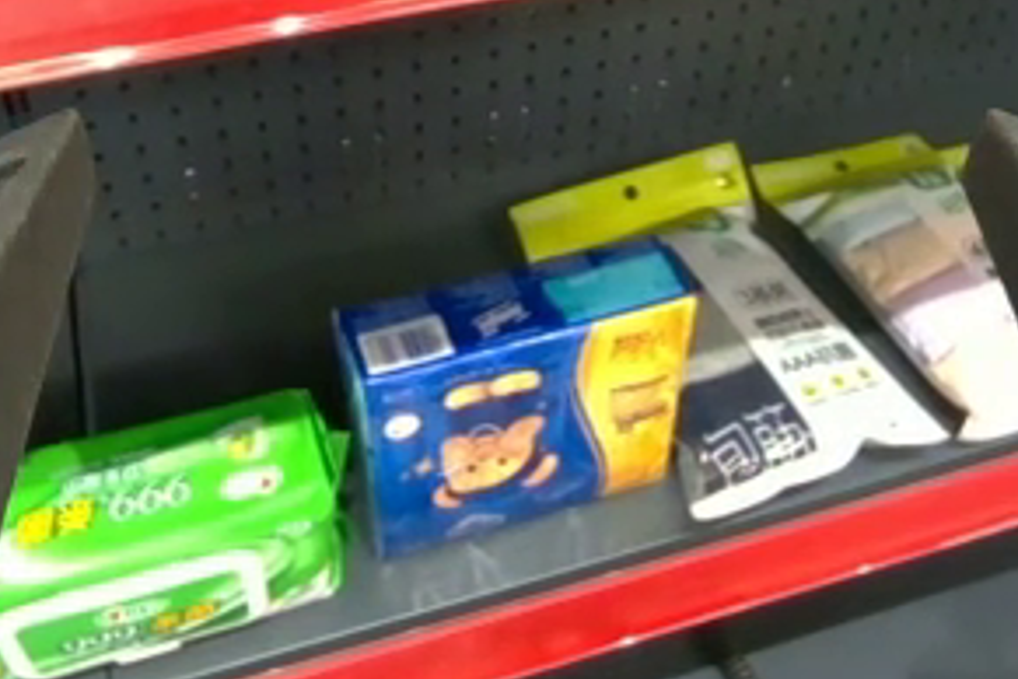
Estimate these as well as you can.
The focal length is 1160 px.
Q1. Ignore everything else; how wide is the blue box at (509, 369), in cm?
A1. I'd say 16cm.

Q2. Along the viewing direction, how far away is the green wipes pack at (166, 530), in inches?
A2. That's 19in.

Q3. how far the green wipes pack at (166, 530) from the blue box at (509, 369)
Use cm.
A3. approx 16cm

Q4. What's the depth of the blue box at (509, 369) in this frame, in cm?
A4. Its depth is about 51cm.

